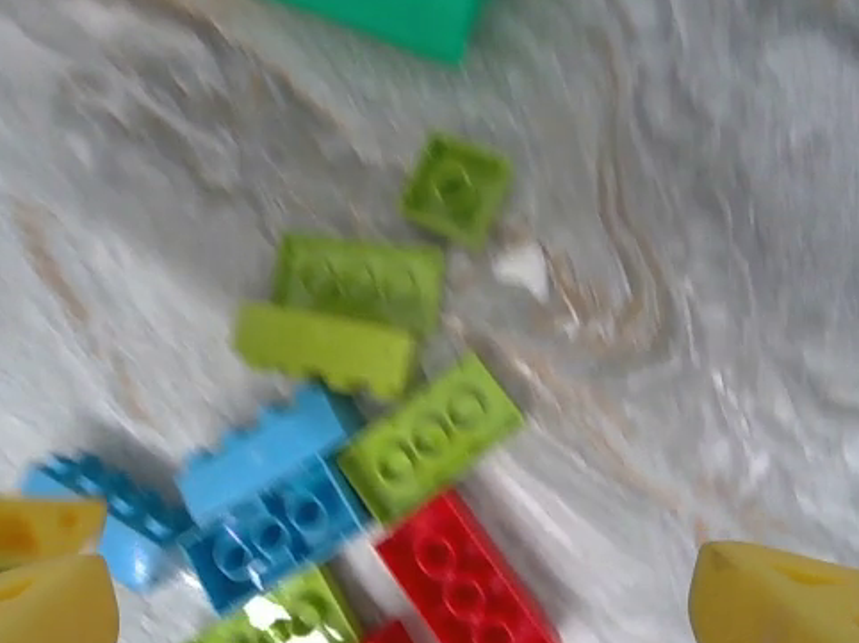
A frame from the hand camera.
Operator: Sanity check: how long is the blue brick seen at <314, 424> really? I need it in meters. Roughly is fine. Use a full sentence.
Robot: A ruler laid along the blue brick seen at <314, 424> would read about 0.07 metres.
Operator: Tell me the width of the blue brick seen at <314, 424> in the real world. I need it in meters. Roughly is fine. Use a full sentence.
Robot: The blue brick seen at <314, 424> is roughly 0.02 metres across.
